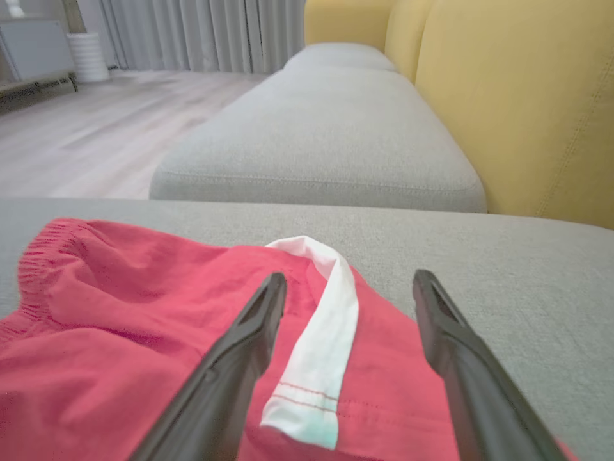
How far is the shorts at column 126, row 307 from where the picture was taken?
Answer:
16.4 centimeters
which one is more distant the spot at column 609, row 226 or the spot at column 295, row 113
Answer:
the spot at column 295, row 113
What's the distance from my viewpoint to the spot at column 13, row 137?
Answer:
172.9 centimeters
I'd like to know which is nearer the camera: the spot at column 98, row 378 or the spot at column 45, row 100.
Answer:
the spot at column 98, row 378
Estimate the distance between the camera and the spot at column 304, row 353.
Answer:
12.8 centimeters
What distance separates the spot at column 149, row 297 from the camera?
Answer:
19.8 centimeters
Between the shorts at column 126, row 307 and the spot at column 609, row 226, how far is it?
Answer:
59.2 centimeters
